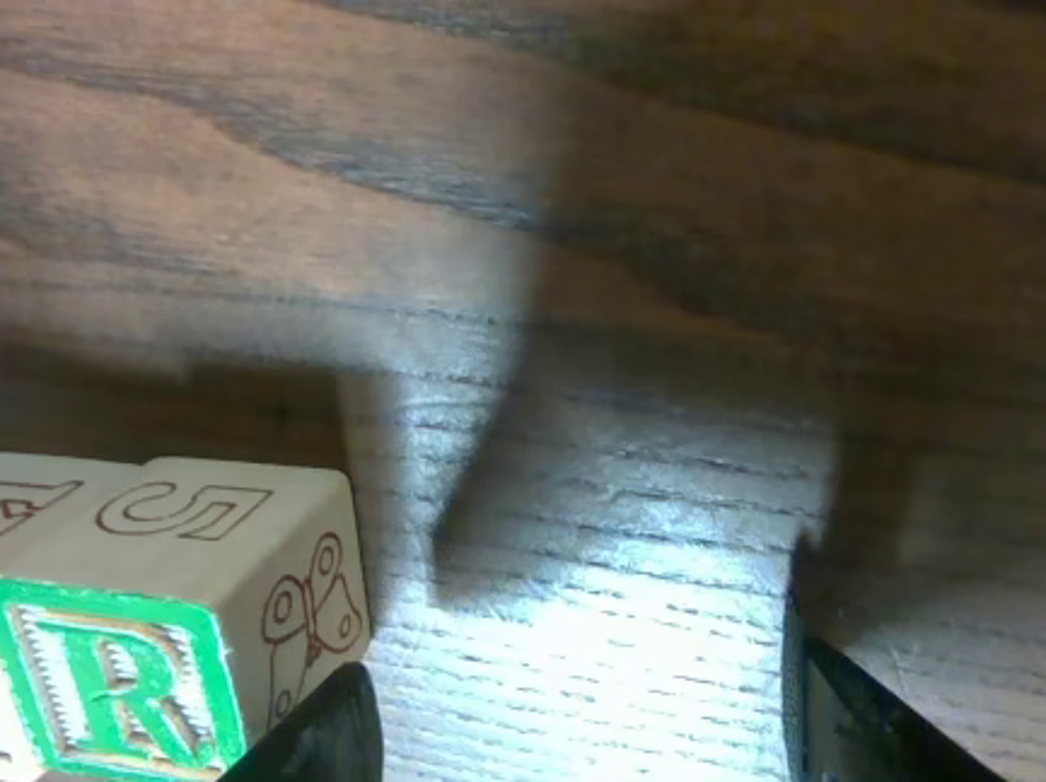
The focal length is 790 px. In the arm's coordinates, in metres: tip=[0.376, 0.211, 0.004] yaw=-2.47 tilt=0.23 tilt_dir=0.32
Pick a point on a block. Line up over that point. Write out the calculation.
Block: at (177, 614)
Spot straight below the gripper: (579, 652)
Gap right in the picture ≈ -0.036 m
Gap up in the picture ≈ 0.020 m
Picture right, in the arm's axes = (cos(yaw), sin(yaw)) = (cos(-2.47), sin(-2.47)) = (-0.783, -0.622)
Picture up, in the arm's axes = (-sin(yaw), cos(yaw)) = (0.622, -0.783)
Move = gap right * picture right + gap up * picture up = -0.036 * (-0.783, -0.622) + 0.020 * (0.622, -0.783) = (0.041, 0.007) m
New position = tip + move = (0.376, 0.211) + (0.041, 0.007) = (0.417, 0.218) m
Distance to move = sqrt(0.041^2 + 0.007^2) = 0.042 m
Already lined up (within 0.02 m)? 0.042 >= 0.02, so no
